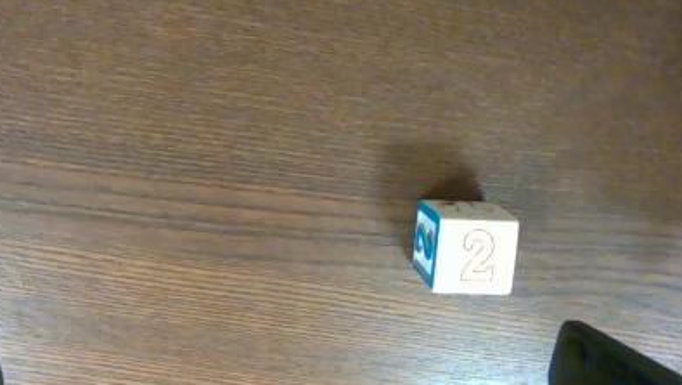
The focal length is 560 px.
The lateral offset of the number block located at x=464, y=233 from the gripper fingertips is 6.9cm to the right.
In camera coordinates, the number block located at x=464, y=233 has a depth of 20.8cm.
